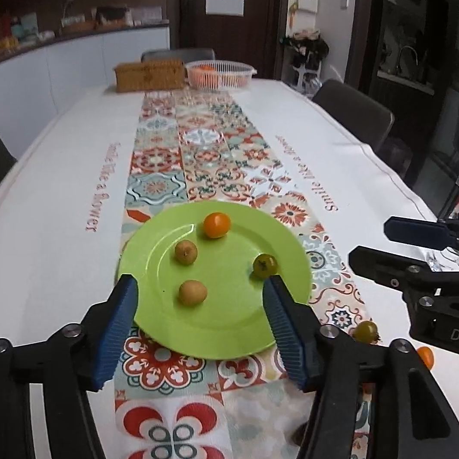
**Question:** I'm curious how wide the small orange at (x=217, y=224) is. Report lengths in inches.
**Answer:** about 1.4in

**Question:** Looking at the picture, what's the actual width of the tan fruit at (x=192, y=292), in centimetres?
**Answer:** about 2.9cm

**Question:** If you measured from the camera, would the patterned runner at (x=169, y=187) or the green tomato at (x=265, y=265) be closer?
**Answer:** the green tomato

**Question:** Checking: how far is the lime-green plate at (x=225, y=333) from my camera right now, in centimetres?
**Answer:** about 23.7cm

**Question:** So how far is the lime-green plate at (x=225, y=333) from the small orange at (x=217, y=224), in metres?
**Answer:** about 0.137m

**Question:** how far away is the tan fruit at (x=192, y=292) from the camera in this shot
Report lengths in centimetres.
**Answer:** about 25.6cm

